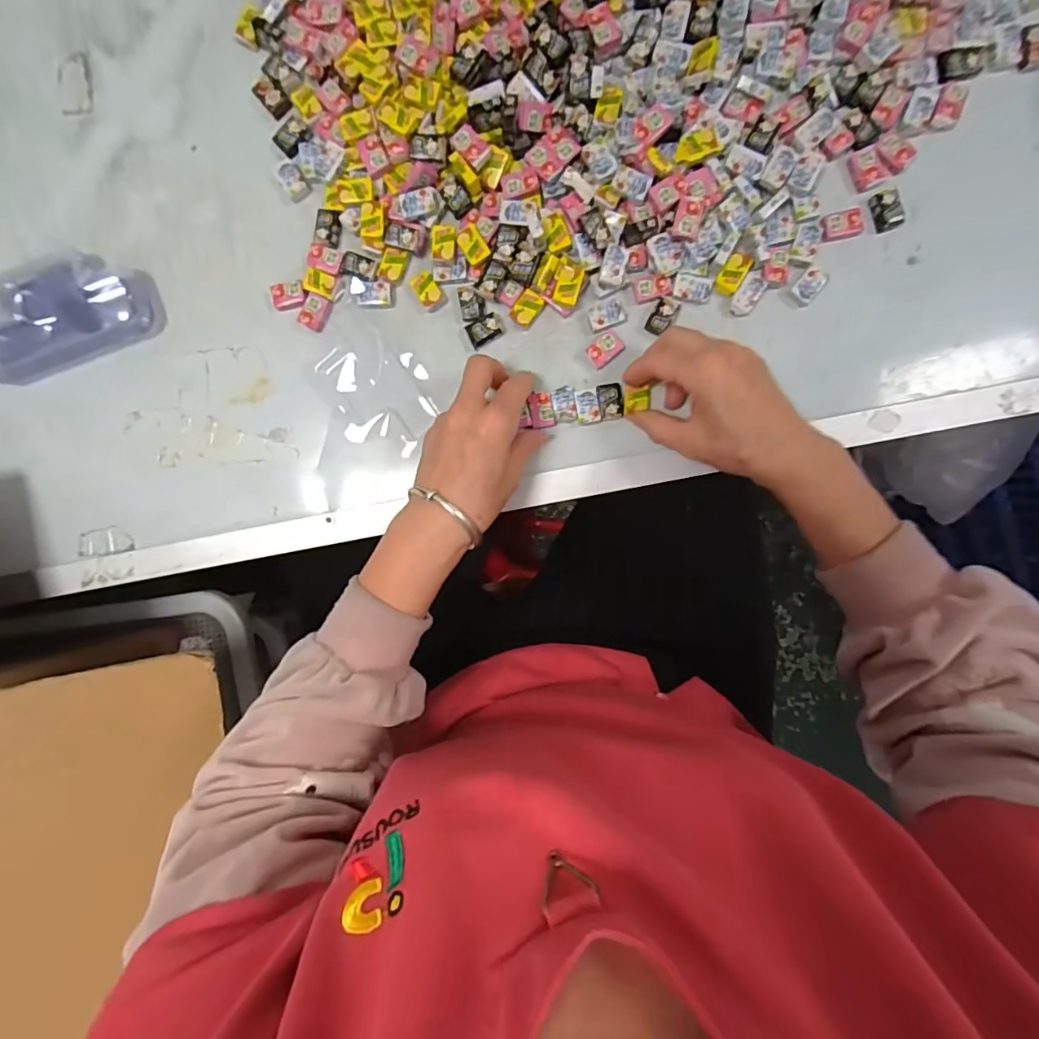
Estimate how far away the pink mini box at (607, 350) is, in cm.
38.5
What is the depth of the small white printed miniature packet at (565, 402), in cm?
38.9
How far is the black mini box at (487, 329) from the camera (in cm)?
38.9
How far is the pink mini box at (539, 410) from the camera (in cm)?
39.0
